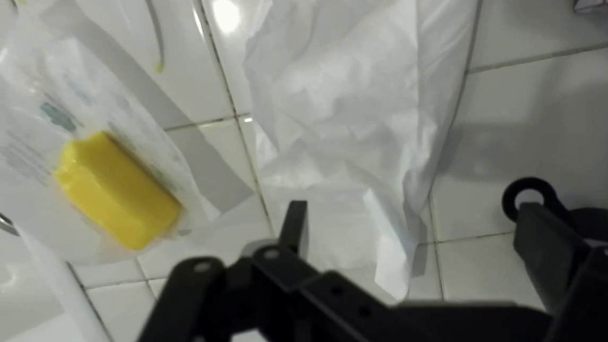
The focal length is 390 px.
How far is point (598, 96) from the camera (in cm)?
22.3
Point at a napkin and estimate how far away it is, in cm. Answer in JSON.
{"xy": [345, 102], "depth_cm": 22.6}
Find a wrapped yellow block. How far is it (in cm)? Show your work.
Pixel: (119, 190)
Edges: (67, 144), (159, 237)
Apparent span = sqrt((159 - 67)^2 + (237 - 144)^2) = 131 px
Actual span ≈ 7.7 cm
Distance = focal length * actual span / apparent span = 390 * 7.7 / 131 = 22.9 cm
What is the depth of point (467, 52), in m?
0.219
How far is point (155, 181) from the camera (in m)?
0.265
